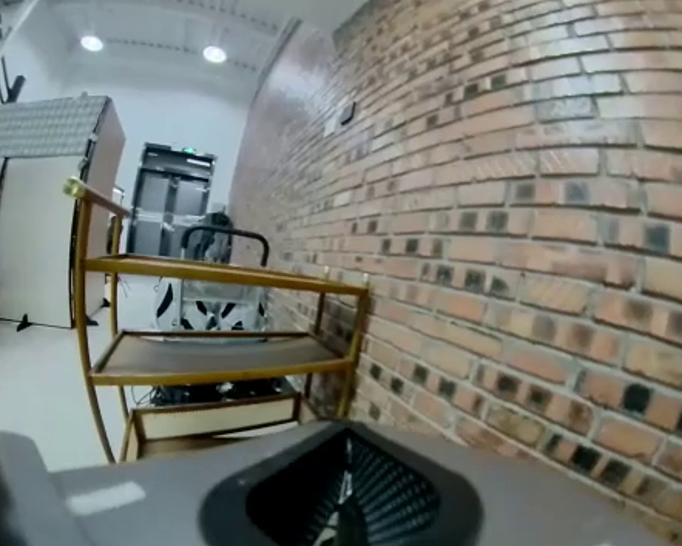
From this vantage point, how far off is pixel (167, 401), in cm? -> Roughly 75 cm from the viewpoint.
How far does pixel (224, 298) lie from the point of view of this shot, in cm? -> Maybe 137 cm.
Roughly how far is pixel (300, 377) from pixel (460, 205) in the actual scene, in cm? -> Estimated: 95 cm.
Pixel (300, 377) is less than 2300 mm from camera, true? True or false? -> true
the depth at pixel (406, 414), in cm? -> 50 cm from the camera.
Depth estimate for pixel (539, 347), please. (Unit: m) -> It's about 0.30 m away.
